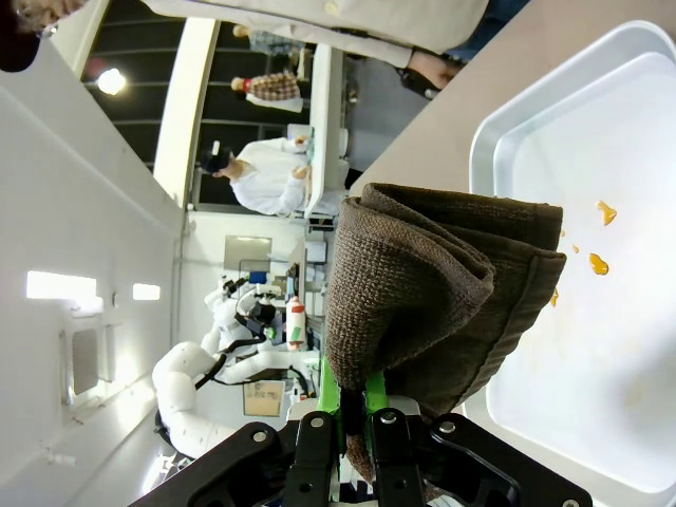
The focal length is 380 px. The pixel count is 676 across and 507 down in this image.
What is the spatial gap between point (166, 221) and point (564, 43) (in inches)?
211.07

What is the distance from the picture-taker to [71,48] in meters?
3.394

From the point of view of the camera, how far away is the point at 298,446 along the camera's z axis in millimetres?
90

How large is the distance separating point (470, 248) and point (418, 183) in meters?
0.567

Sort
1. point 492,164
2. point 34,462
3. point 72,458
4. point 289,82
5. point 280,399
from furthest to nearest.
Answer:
point 289,82 > point 280,399 > point 72,458 > point 34,462 > point 492,164

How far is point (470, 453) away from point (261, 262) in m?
5.580

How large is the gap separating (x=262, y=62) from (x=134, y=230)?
142.96 inches

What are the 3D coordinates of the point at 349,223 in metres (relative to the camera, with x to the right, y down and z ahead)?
(0.003, -0.011, 0.117)

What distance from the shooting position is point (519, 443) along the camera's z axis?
32.3 cm

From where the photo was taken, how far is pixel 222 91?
5.612 meters

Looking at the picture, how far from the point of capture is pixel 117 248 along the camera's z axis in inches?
132.37

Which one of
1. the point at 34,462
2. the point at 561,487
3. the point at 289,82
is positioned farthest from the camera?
the point at 289,82

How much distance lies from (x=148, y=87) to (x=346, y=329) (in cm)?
638.6

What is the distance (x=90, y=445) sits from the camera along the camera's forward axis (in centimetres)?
243.4

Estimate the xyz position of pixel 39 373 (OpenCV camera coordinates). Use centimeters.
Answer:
(-196.1, 74.0, 190.7)

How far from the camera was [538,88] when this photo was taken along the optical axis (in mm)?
306

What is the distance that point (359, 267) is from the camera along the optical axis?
0.366ft

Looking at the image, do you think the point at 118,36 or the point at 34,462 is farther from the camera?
the point at 118,36

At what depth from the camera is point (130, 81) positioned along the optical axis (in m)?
4.957

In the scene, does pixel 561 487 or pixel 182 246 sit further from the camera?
pixel 182 246

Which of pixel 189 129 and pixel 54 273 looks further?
pixel 189 129

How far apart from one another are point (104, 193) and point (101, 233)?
1.186ft

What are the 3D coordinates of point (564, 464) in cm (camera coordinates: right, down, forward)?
(19.4, 17.5, 25.8)
